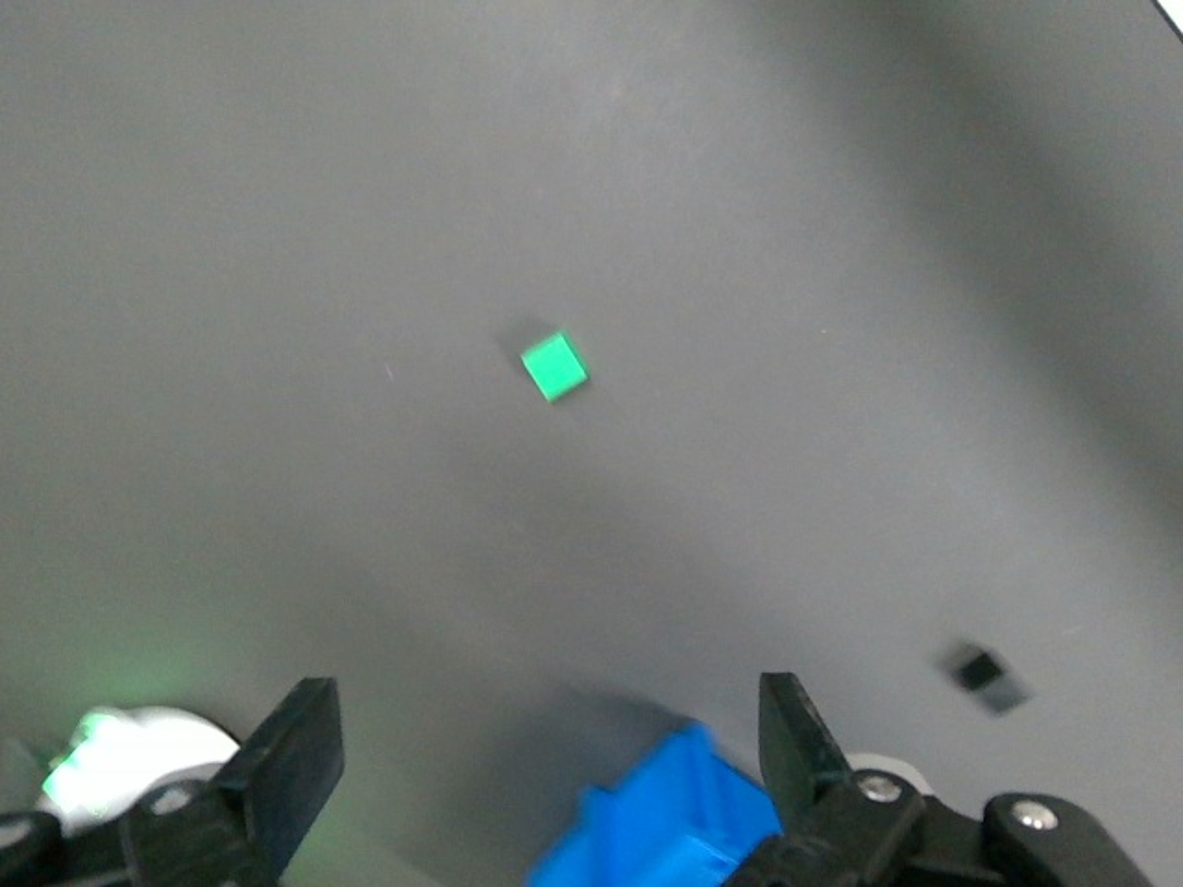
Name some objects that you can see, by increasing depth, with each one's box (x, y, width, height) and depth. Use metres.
blue plastic container: [527, 724, 253, 163]; 0.546 m
green cube: [521, 331, 67, 70]; 0.554 m

